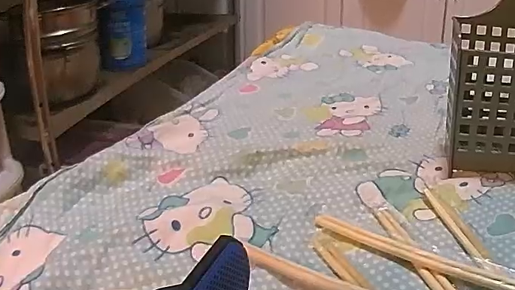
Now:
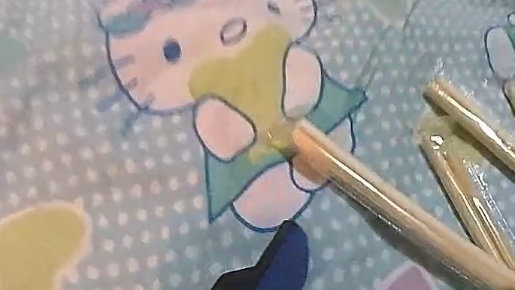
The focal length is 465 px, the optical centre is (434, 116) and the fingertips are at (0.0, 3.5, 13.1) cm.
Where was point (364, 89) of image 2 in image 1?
[276, 226]
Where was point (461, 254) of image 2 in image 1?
[329, 284]
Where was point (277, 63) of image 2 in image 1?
[228, 223]
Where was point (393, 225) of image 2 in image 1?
[293, 279]
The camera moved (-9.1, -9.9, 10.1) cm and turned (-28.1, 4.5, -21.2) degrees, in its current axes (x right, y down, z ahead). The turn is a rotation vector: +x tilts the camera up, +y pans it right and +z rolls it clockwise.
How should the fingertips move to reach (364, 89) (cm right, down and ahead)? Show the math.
Same point in image 1: (276, 226)
Lens distortion: noticeable, but triangulation still works here
Without the rotation = (276, 226) rotated by (28.1, -4.5, 21.2) degrees = (240, -80)
Disparity in y = -80 − 89 = -169 px
Pixels from centre = -80 − 116 = -196 px
Depth = (focal length × move down − pixels from centre × move ahead) / disparity = (465 × (-9.9) − (-196) × 10.1) / (-169) = (-4603.5 − (-1979.6)) / (-169) = -2623.9 / (-169) = 15.5 cm
Right of the camera = (x − centre x) × depth / focal length = (364 − 434) × 15.5 / 465 = -2.3 cm
Down from the camera = (y − centre y) × depth / focal length = (89 − 116) × 15.5 / 465 = -0.9 cm
From the fingertips = (right, down, depth) − fingertips = (-2.3, -0.9, 15.5) − (0.0, 3.5, 13.1) = (-2.3, -4.4, 2.4) cm
If I closed now, would that point be between the fingertips? no
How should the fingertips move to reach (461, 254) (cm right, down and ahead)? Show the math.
Same point in image 1: (329, 284)
Lens distortion: noticeable, but triangulation still works here
Without the rotation = (329, 284) rotated by (28.1, -4.5, 21.2) degrees = (282, -1)
Disparity in y = -1 − 254 = -255 px
Pixels from centre = -1 − 116 = -117 px
Depth = (focal length × move down − pixels from centre × move ahead) / disparity = (465 × (-9.9) − (-117) × 10.1) / (-255) = (-4603.5 − (-1181.7)) / (-255) = -3421.8 / (-255) = 13.4 cm
Right of the camera = (x − centre x) × depth / focal length = (461 − 434) × 13.4 / 465 = 0.8 cm
Down from the camera = (y − centre y) × depth / focal length = (254 − 116) × 13.4 / 465 = 4.0 cm
From the fingertips = (right, down, depth) − fingertips = (0.8, 4.0, 13.4) − (0.0, 3.5, 13.1) = (0.8, 0.5, 0.3) cm
If I closed now, would that point be between the fingertips? yes
